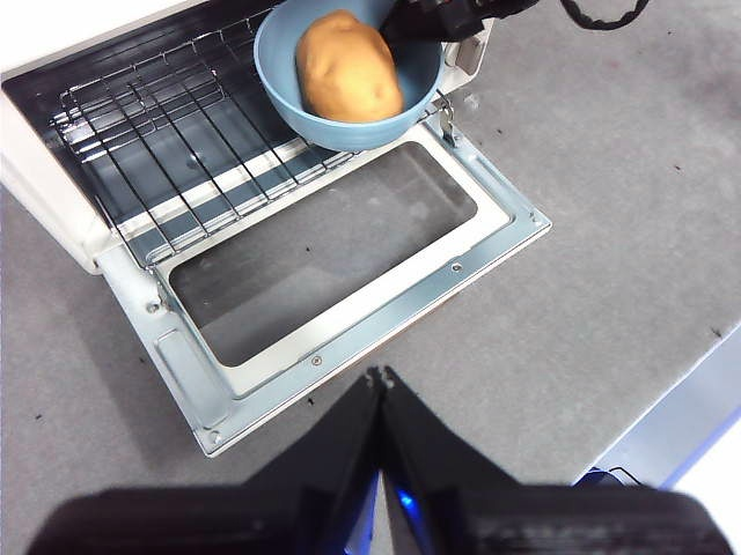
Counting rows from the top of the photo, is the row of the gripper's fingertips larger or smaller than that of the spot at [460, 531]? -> smaller
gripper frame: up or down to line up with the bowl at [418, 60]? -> up
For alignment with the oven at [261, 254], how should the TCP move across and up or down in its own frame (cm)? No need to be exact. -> 10 cm left / 6 cm down
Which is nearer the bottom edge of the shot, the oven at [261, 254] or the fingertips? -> the fingertips
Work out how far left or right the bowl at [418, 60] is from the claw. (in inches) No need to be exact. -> 1 in right
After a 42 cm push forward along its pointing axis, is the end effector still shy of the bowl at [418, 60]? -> no
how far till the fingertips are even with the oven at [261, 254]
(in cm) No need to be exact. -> 30 cm
